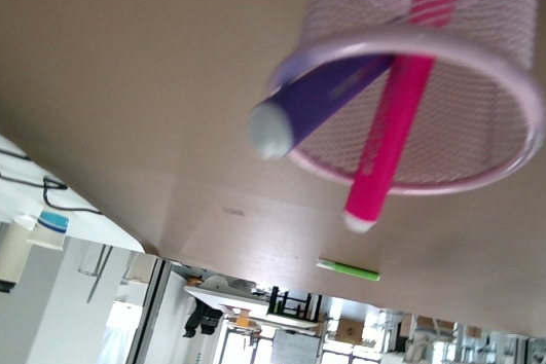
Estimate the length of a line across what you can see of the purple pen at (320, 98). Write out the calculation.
True span: about 1.5 cm
Edges: (302, 77), (333, 114)
Span in the image = sqrt((333 - 302)^2 + (114 - 77)^2) = 48 px
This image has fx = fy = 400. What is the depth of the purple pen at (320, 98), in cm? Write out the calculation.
Distance = focal length * true span / span in the image = 400 * 1.5 / 48 = 12.5 cm
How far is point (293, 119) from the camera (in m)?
0.114
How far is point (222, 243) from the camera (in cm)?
78.2
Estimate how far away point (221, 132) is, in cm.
34.4
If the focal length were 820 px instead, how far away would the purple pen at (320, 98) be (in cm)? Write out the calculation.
Distance = focal length * true span / span in the image = 820 * 1.5 / 48 = 25.6 cm
